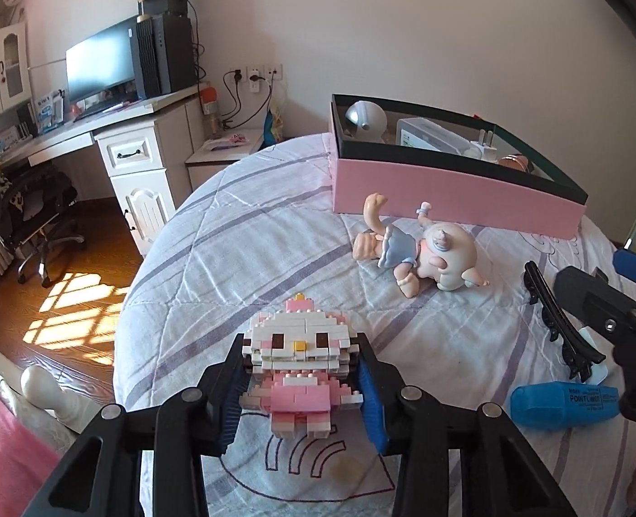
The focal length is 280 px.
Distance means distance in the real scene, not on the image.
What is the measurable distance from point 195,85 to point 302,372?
1387mm

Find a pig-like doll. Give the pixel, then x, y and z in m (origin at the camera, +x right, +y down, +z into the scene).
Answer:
(422, 256), at (0.061, -0.001, 0.154)

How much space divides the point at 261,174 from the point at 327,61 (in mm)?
1184

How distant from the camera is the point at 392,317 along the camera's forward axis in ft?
0.47

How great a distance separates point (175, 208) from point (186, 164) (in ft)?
0.65

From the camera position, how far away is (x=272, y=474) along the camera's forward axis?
8.1 centimetres

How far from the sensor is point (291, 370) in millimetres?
90

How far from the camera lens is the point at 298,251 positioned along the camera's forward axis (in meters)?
0.18

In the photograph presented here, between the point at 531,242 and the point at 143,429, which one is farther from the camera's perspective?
the point at 531,242

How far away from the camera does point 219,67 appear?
3.530 feet

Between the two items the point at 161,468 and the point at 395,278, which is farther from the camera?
the point at 395,278

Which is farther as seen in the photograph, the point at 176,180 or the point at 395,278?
the point at 176,180

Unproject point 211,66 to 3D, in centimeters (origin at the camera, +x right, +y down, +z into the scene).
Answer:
(-50.4, -95.6, 106.9)

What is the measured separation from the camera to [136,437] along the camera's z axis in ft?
0.18

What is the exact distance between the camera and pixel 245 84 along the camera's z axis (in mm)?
1139

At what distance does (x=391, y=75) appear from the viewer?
110.8 centimetres

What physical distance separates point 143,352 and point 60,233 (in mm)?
1919

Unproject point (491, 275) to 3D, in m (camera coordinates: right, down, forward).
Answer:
(0.124, 0.011, 0.172)
